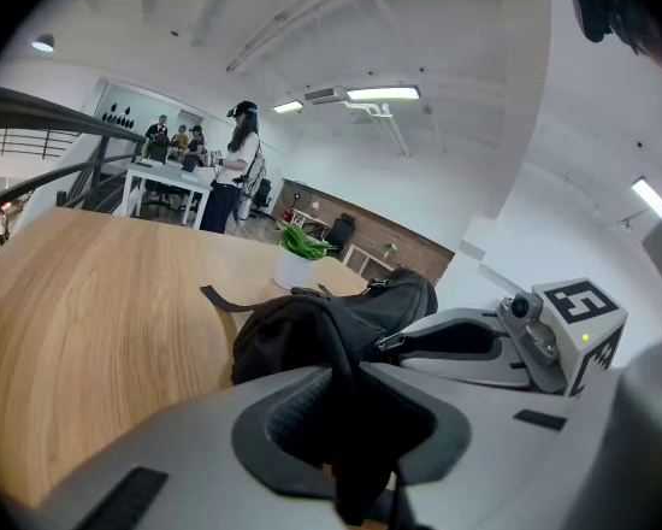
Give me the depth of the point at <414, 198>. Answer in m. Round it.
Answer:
2.98m
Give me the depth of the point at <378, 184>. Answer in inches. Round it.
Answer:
135in
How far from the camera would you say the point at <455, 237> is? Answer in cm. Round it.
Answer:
254cm
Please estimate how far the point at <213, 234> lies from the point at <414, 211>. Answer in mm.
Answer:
3176mm
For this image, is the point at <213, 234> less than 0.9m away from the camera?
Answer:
yes
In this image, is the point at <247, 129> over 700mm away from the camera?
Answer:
yes
